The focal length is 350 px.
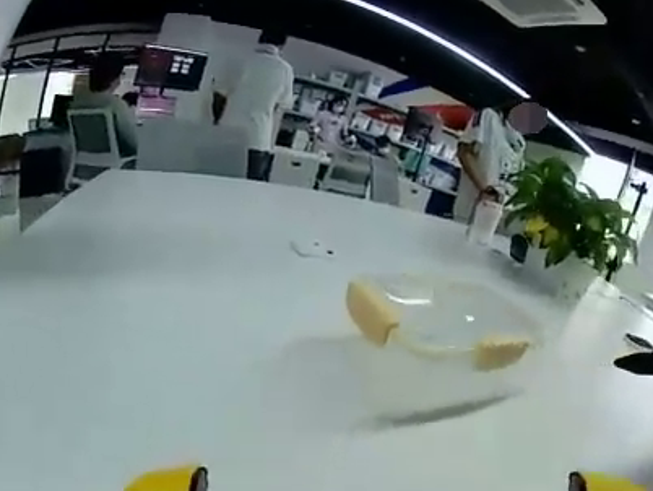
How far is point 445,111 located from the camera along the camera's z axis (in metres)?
5.403

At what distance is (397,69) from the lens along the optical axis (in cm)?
526.4

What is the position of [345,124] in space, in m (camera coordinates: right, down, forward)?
(0.236, -1.993, 5.420)

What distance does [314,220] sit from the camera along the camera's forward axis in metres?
0.728

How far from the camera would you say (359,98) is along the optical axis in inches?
217.67

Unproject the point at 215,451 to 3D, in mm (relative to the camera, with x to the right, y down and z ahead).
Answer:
(-70, 113, 166)

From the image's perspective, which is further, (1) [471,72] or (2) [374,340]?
(1) [471,72]

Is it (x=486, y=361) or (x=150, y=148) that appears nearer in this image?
(x=486, y=361)

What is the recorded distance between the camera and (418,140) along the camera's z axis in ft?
13.417

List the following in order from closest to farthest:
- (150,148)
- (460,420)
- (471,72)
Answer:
1. (460,420)
2. (150,148)
3. (471,72)

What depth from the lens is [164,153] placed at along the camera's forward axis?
1.193 meters

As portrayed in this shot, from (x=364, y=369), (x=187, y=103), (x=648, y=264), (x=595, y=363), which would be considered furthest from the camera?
(x=648, y=264)

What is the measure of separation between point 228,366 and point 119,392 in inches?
3.45

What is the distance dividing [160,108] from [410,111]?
289.0cm

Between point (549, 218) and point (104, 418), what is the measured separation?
847 millimetres

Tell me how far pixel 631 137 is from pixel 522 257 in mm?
5114

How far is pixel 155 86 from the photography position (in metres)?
2.771

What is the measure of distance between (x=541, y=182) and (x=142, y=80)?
10.988 ft

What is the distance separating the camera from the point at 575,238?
2.126 feet

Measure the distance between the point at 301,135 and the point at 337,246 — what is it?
17.362 ft

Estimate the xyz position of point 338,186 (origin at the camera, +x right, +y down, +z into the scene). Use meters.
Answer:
(0.100, -0.553, 3.187)

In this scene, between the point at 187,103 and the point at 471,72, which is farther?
the point at 471,72

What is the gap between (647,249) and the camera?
359.1 centimetres
